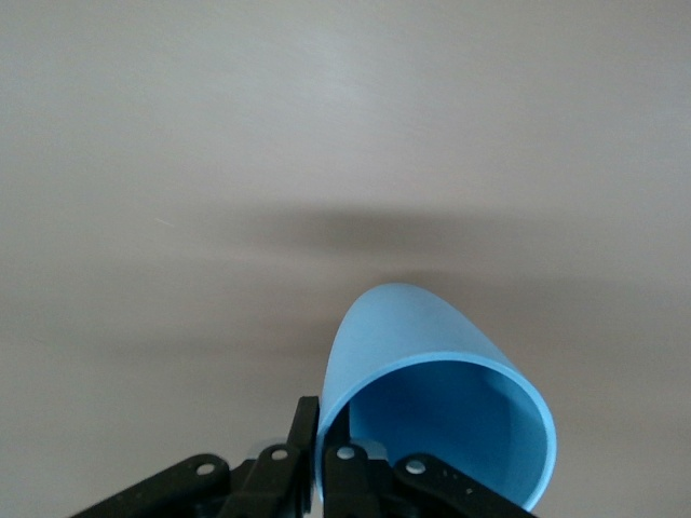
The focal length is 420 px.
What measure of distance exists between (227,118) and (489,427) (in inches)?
10.09

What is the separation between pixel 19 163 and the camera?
30.4 centimetres

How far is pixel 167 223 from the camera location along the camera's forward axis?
0.316 metres

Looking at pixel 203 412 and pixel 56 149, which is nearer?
pixel 56 149

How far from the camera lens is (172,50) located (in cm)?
28.4

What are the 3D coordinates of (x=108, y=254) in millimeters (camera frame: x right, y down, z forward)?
(-186, -7, 322)

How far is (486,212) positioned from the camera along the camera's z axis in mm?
315

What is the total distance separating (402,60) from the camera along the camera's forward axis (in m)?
0.287

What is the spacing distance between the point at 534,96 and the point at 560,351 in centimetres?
20.3

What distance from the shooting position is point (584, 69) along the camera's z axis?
28.9 cm

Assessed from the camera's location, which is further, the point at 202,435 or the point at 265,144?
the point at 202,435

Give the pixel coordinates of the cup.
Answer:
(432, 368)

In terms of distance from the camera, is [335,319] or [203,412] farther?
[203,412]

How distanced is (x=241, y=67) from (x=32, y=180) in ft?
0.581

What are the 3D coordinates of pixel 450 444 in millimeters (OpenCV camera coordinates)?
(44, 78, 181)

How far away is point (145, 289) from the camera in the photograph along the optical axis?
33.0cm

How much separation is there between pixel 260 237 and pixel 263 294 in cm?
4.5

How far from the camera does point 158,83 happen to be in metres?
0.290
